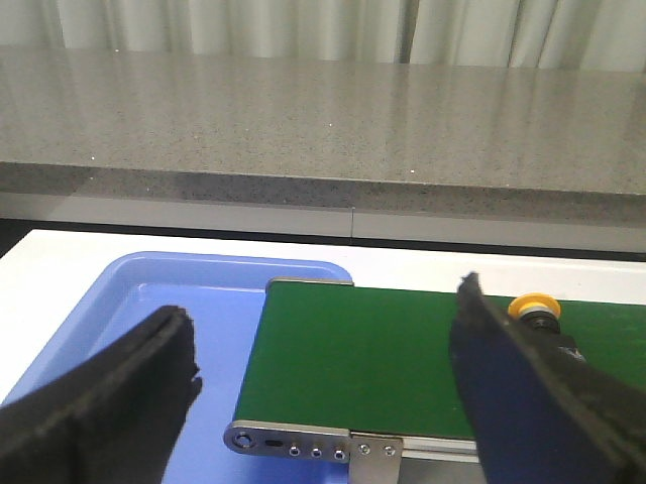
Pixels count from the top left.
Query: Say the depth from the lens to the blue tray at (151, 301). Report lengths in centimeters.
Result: 52.3
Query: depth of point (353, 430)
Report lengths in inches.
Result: 12.6
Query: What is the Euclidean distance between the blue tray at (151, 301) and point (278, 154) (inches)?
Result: 9.4
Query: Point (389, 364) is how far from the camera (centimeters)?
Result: 37.1
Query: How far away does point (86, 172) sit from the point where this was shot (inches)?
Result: 23.5
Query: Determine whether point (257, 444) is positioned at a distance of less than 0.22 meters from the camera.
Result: No
